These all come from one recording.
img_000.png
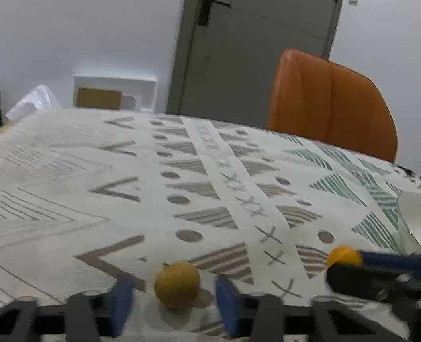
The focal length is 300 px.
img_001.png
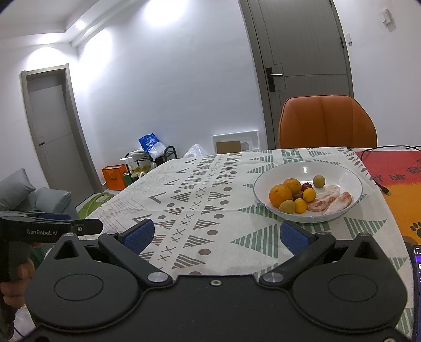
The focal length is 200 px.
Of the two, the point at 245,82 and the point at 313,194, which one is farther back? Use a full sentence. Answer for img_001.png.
Of the point at 245,82 and the point at 313,194, the one sitting further away is the point at 245,82.
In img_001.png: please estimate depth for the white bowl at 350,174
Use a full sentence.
The scene depth at the white bowl at 350,174 is 0.322m.
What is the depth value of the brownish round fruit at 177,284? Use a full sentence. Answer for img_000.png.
The photo places the brownish round fruit at 177,284 at a depth of 0.148m.
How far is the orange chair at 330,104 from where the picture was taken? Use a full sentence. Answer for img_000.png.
The orange chair at 330,104 sits 0.770m from the camera.
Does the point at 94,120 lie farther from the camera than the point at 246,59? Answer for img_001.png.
Yes
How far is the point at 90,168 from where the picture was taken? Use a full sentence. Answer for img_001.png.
From where the picture was taken, the point at 90,168 is about 2.430m away.
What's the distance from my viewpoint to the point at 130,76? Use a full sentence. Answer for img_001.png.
The camera sees the point at 130,76 at a depth of 1.933m.
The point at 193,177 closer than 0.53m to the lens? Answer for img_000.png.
Yes
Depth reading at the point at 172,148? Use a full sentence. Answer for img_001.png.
Along the camera's viewing axis, the point at 172,148 is 2.095m out.
